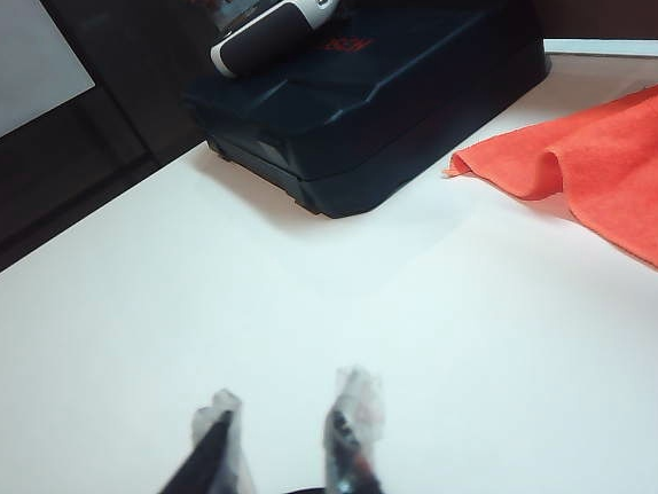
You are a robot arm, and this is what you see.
Does the dark case at x=382, y=92 lie closer than 20 cm to the tips of the claw? Answer: No.
Could you tell me how far to the left or right the orange cloth at x=611, y=169 is from the fingers, in centimetres? Tell me briefly. Answer: 18.1 cm to the right to line up with the orange cloth at x=611, y=169.
how far forward must the claw go to be level with the orange cloth at x=611, y=169
I need it in centimetres. Tell me briefly. Answer: The orange cloth at x=611, y=169 is 24.0 cm ahead.
